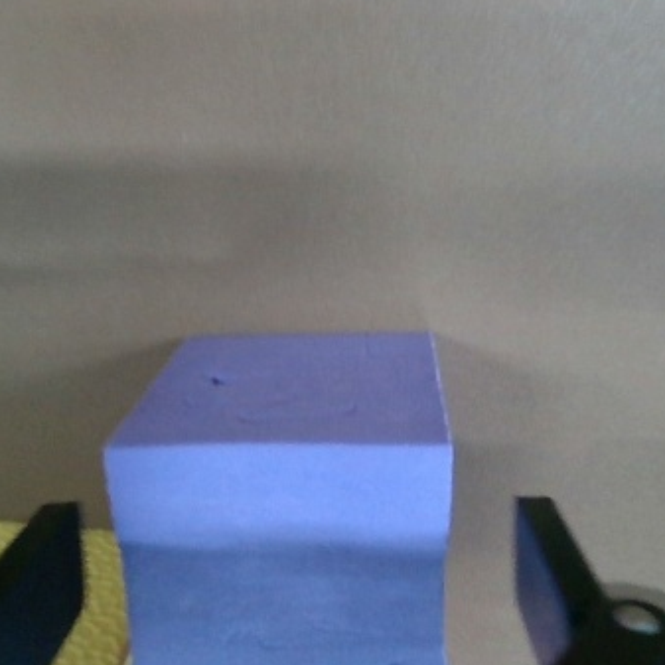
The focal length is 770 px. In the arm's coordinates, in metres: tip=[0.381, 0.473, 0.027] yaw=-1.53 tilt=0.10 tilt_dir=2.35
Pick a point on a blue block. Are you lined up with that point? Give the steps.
Blue block: at (277, 470)
Spot straight below the gripper: (300, 515)
Offset right in the image ≈ 0.001 m
Offset up in the image ≈ 0.028 m
Image right, in the arm's axes = (cos(yaw), sin(yaw)) = (cos(-1.53), sin(-1.53)) = (0.041, -0.999)
Image up, in the arm's axes = (-sin(yaw), cos(yaw)) = (0.999, 0.041)
Move = offset right × image right + offset up × image up = 0.001 × (0.041, -0.999) + 0.028 × (0.999, 0.041) = (0.028, 0.000) m
New position = tip + move = (0.381, 0.473) + (0.028, 0.000) = (0.409, 0.473) m
Distance to move = √(0.028² + 0.000²) = 0.028 m
Lined up (within 0.02 m)? 0.028 ≥ 0.02, so no
